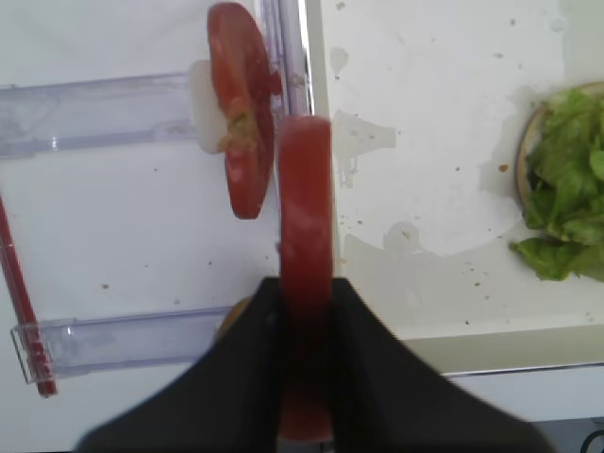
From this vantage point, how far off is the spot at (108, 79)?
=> About 24.2 cm
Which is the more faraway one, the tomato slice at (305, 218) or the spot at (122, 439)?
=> The tomato slice at (305, 218)
